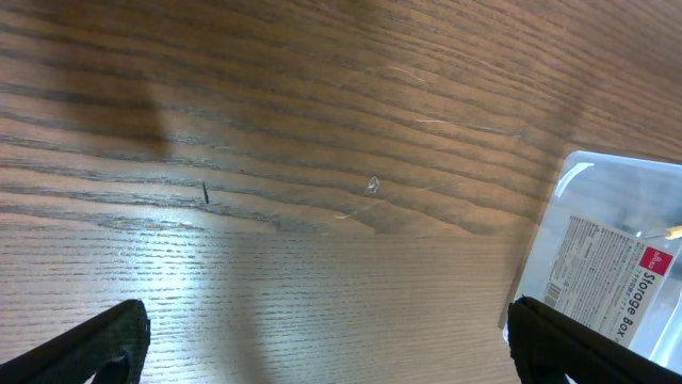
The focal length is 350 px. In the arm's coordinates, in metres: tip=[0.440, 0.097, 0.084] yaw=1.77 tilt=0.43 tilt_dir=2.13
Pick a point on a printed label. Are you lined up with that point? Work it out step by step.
Printed label: at (610, 270)
Spot straight below the gripper: (269, 206)
Error right in the picture ≈ 0.192 m
Error up in the picture ≈ -0.046 m
Picture right, in the arm's axes = (cos(yaw), sin(yaw)) = (cos(1.77), sin(1.77)) = (-0.198, 0.980)
Picture up, in the arm's axes = (-sin(yaw), cos(yaw)) = (-0.980, -0.198)
Move = error right × picture right + error up × picture up = 0.192 × (-0.198, 0.980) + (-0.046) × (-0.980, -0.198) = (0.007, 0.197) m
Goal = tip + move = (0.440, 0.097) + (0.007, 0.197) = (0.447, 0.294) m
Length of the move = √(0.007² + 0.197²) = 0.197 m
Lined up (within 0.02 m)? 0.197 ≥ 0.02, so no
